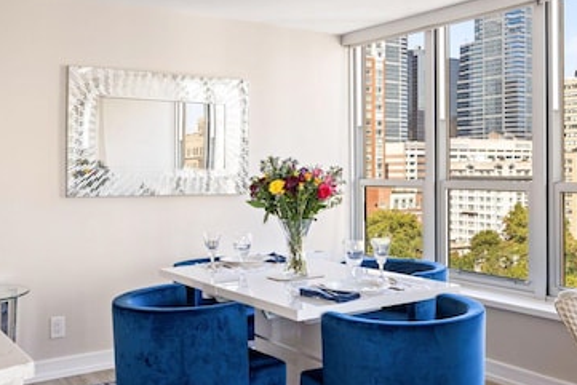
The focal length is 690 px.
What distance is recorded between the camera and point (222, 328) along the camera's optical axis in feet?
8.97

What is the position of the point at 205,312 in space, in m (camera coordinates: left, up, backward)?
(0.32, -0.46, -2.72)

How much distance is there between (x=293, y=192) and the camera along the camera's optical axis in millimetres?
3286

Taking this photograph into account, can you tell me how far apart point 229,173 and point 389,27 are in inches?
63.3

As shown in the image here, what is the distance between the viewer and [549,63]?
3.96m

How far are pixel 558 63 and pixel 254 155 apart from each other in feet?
7.40

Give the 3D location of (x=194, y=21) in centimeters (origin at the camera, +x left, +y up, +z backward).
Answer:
(65, 120, -483)

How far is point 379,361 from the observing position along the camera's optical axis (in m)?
2.43

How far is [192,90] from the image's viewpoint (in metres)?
4.80

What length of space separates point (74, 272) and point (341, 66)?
2579 mm

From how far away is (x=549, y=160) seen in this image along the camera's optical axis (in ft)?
13.0

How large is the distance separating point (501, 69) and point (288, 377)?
242 centimetres

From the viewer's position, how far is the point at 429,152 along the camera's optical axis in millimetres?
4898

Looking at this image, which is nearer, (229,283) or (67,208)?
(229,283)

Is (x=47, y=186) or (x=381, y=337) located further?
(x=47, y=186)

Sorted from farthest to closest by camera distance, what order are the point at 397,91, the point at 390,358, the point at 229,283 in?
the point at 397,91, the point at 229,283, the point at 390,358

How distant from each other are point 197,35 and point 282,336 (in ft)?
7.97

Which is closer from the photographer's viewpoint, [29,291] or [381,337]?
[381,337]

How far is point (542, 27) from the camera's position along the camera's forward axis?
13.0 feet

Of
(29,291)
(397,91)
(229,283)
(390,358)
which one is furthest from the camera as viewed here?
(397,91)

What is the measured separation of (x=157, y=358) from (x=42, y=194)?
1997 millimetres

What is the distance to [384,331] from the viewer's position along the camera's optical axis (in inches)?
95.1

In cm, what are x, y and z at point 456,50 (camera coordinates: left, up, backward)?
(-118, 100, -469)
